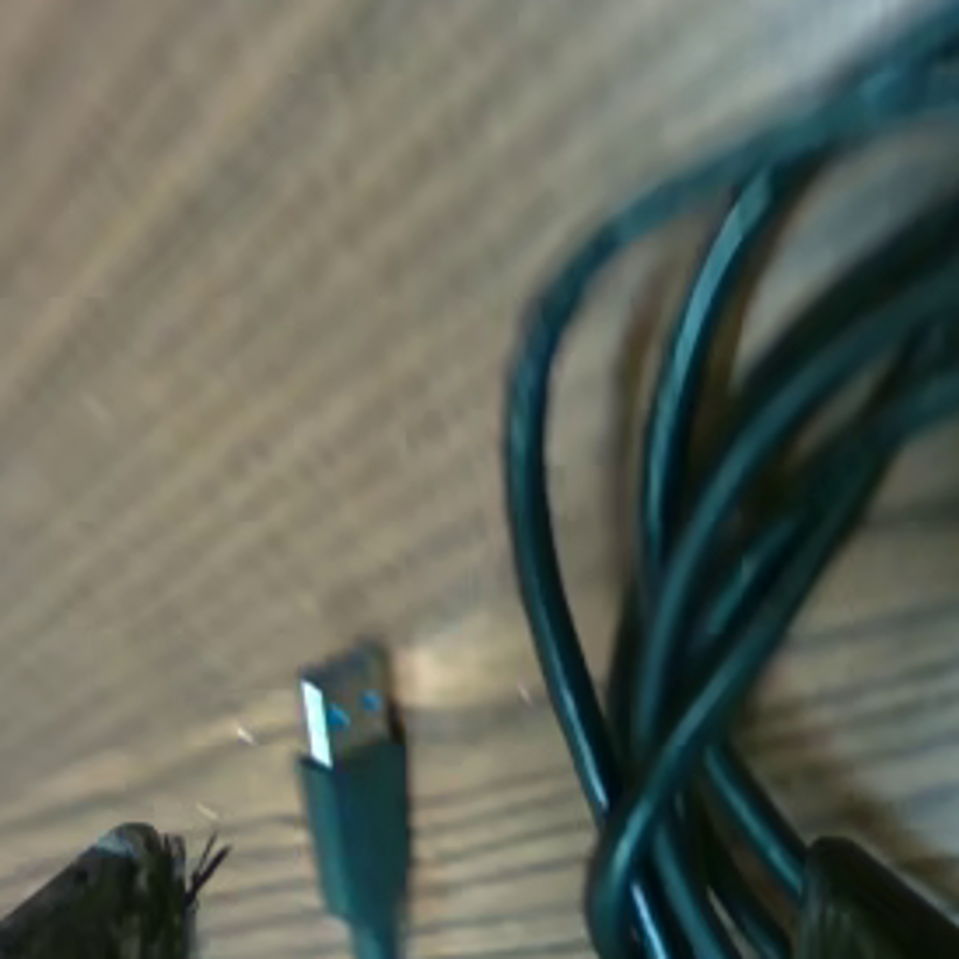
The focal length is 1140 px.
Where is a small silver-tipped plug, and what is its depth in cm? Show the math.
Pixel: (351, 768)
Edges: (320, 876), (408, 872)
Size in pixels = sqrt((408 - 320)^2 + (876 - 872)^2) = 88 px
True size ≈ 1.3 cm
Depth = focal length * true size / size in pixels = 1140 * 1.3 / 88 = 16.8 cm
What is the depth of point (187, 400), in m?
0.180
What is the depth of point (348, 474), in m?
0.167
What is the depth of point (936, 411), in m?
0.126
